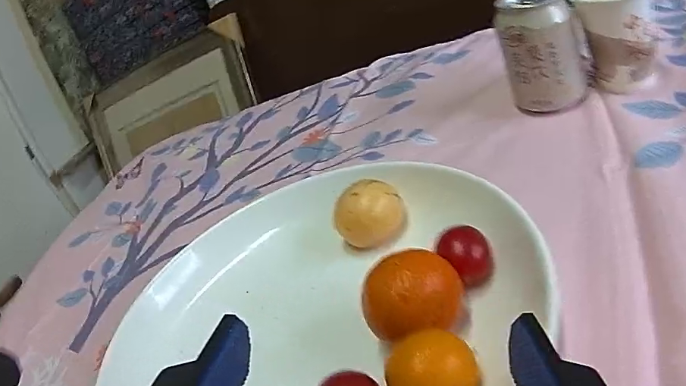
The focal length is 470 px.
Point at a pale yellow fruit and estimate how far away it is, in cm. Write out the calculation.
Pixel: (368, 216)
Opposite edges: (338, 232), (398, 195)
Size in pixels = √((398 - 338)² + (232 - 195)²) = 70 px
Physical size ≈ 4.3 cm
Depth = focal length · physical size / size in pixels = 470 · 4.3 / 70 = 28.9 cm
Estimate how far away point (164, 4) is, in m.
1.222
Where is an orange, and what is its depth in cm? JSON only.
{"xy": [430, 367], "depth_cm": 16.6}
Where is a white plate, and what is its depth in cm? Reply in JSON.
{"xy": [274, 265], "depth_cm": 30.6}
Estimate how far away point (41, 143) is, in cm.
119.7
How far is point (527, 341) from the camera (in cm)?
10.3
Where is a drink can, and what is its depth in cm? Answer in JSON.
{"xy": [540, 42], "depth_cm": 31.7}
